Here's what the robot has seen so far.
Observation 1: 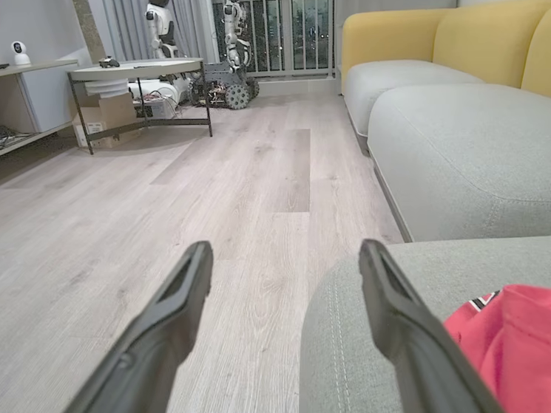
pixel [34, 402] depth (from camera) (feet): 2.3
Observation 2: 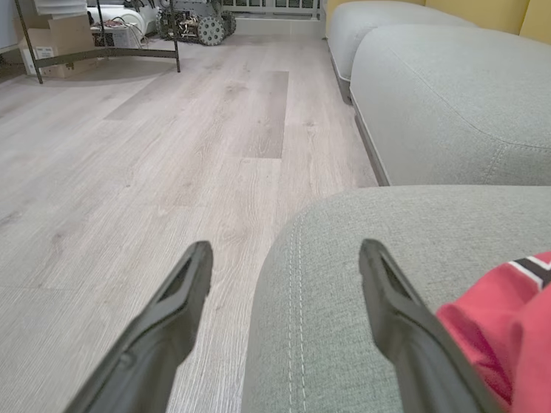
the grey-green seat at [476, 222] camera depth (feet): 1.0
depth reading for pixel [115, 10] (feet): 8.6
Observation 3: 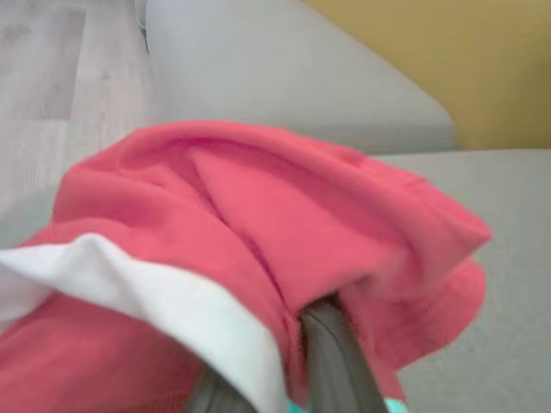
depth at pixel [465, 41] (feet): 2.6
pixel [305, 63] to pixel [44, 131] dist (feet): 2.5
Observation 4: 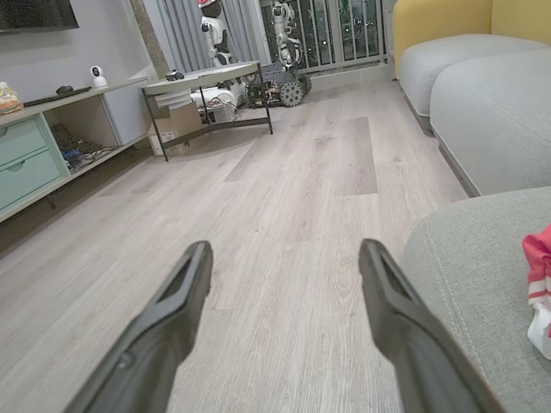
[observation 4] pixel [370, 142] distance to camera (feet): 6.1
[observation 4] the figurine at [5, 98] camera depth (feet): 5.8
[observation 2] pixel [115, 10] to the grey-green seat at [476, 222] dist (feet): 10.0
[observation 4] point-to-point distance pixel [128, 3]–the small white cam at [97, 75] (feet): 3.2
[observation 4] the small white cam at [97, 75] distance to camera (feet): 7.9
